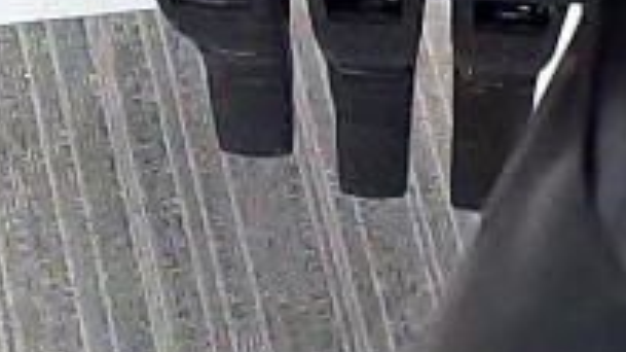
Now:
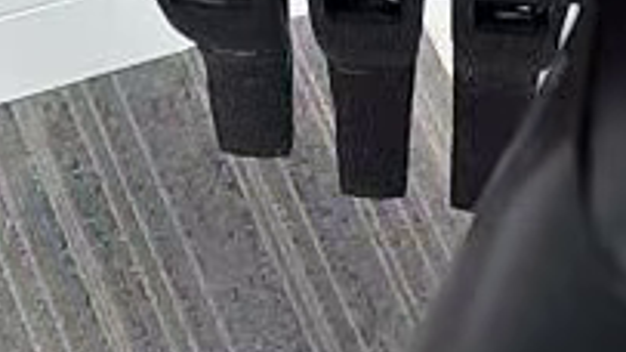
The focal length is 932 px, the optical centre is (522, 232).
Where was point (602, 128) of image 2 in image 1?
on the gripper
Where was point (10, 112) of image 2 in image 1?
[83, 26]
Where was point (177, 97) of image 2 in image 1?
hidden
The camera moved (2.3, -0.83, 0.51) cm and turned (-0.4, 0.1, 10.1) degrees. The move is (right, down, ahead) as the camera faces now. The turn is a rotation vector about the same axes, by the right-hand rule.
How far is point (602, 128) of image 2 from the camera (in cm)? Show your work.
In image 1: it moves with the camera, so can't triangulate
Estimated depth ≈ 5.7 cm
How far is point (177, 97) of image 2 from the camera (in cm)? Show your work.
In image 1: hidden, so can't triangulate
Estimated depth ≈ 64.8 cm
